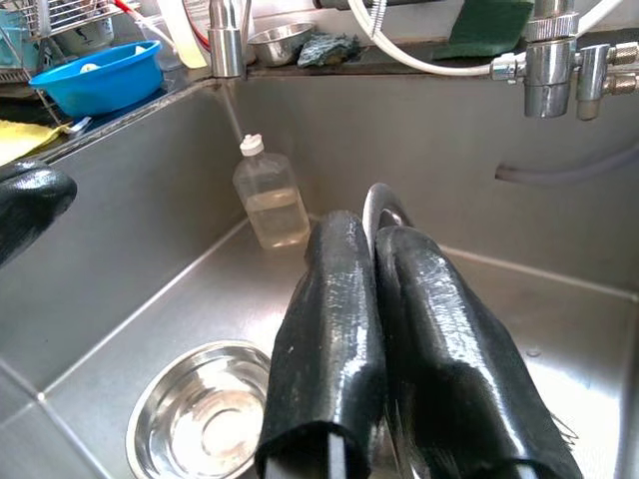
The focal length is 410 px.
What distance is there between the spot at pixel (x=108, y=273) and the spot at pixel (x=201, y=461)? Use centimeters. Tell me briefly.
Roughly 26.3 centimetres.
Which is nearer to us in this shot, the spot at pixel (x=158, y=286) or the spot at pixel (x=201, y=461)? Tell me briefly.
the spot at pixel (x=201, y=461)
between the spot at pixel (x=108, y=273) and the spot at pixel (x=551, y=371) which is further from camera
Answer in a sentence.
The spot at pixel (x=108, y=273) is farther.
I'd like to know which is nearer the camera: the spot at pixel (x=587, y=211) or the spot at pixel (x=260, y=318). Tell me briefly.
The spot at pixel (x=587, y=211), it seems.
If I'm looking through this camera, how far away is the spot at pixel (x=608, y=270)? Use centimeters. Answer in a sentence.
It's about 38.9 centimetres away.
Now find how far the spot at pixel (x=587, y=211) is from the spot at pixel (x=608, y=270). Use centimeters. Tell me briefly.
~7.3 centimetres
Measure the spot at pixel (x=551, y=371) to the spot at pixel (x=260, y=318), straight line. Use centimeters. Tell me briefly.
Best guess: 31.6 centimetres.
